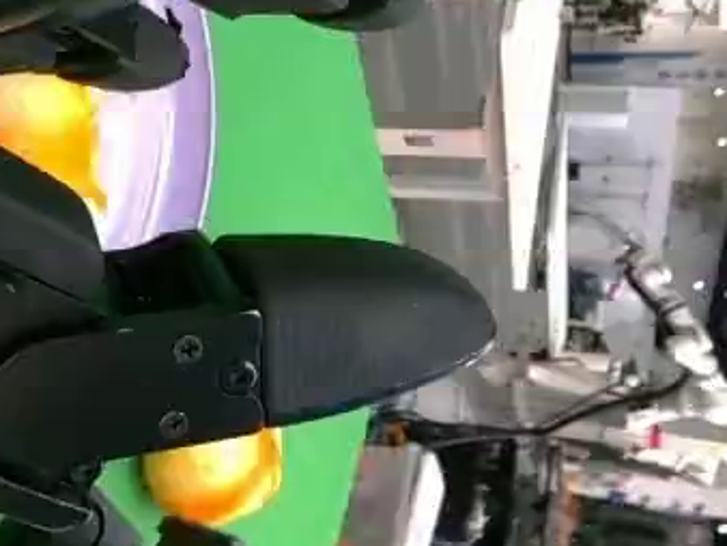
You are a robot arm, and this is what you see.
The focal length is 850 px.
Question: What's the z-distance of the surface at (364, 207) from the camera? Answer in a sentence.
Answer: The z-distance from the camera to the surface at (364, 207) is 728mm.

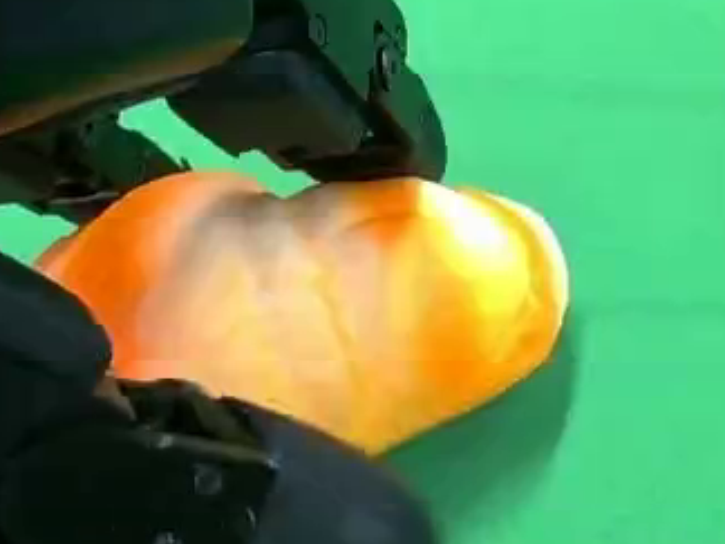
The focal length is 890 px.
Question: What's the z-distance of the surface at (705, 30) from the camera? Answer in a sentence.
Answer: The z-distance from the camera to the surface at (705, 30) is 260mm.

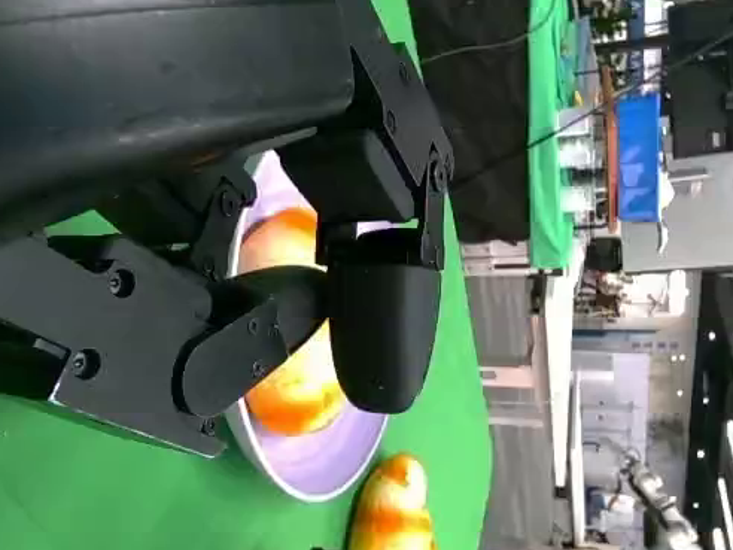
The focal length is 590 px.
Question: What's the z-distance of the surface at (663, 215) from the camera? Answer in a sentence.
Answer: The z-distance from the camera to the surface at (663, 215) is 1528mm.

